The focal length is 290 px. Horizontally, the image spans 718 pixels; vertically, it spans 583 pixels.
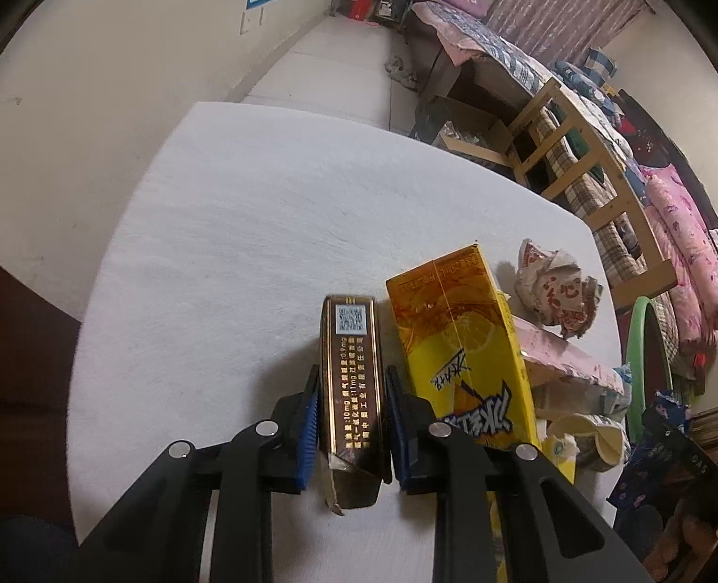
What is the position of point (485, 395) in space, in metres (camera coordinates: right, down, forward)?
(0.059, 0.048, 0.120)

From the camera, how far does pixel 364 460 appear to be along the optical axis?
8.6 centimetres

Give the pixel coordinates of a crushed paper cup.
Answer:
[589, 439]

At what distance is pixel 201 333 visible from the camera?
0.140m

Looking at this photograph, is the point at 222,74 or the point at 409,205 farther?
the point at 222,74

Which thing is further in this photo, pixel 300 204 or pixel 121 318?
pixel 300 204

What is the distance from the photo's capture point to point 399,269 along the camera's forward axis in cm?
19.4

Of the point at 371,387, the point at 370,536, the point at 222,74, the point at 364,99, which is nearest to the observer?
the point at 371,387

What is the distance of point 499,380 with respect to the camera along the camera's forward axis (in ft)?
0.385

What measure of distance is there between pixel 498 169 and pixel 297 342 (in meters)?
0.970

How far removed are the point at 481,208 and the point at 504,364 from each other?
18.0 centimetres

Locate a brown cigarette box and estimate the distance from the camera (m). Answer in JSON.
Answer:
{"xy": [352, 378], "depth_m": 0.101}

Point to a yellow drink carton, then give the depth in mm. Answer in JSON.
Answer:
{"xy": [462, 350], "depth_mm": 130}

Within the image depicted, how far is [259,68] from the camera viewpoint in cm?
89.3

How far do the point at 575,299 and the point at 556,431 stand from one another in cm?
10.1

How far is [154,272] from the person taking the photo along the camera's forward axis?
0.143 m

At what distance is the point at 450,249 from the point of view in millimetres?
215

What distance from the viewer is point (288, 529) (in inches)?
4.39

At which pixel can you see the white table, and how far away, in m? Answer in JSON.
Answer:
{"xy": [236, 223], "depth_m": 0.172}

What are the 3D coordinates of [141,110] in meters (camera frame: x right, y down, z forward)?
(-0.432, -0.374, 0.369)

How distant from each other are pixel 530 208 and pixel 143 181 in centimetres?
38.1
